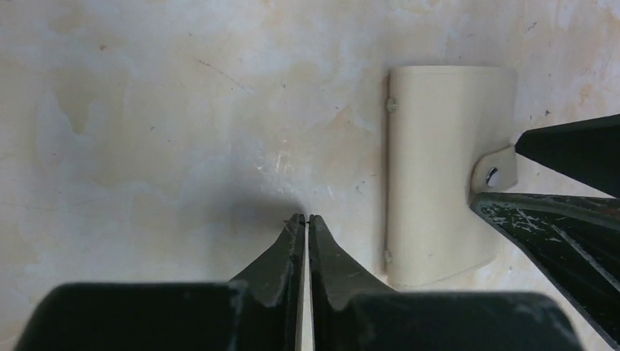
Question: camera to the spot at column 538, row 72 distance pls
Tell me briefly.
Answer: Depth: 206 mm.

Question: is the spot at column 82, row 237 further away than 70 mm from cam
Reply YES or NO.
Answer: YES

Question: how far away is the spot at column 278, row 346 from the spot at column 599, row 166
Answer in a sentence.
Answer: It comes to 184 mm.

